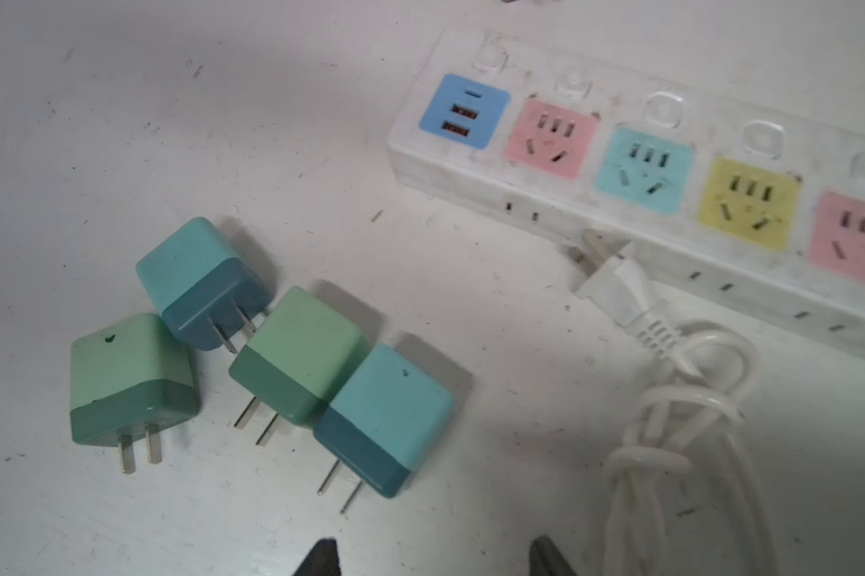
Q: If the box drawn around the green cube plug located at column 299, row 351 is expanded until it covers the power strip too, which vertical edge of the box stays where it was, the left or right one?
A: Left.
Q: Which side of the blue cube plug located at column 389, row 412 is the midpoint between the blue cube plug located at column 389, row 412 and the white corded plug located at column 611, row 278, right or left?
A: Right.
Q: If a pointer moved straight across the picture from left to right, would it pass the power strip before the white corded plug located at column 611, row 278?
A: No.
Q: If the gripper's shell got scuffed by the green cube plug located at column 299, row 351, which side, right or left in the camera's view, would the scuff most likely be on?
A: Left.
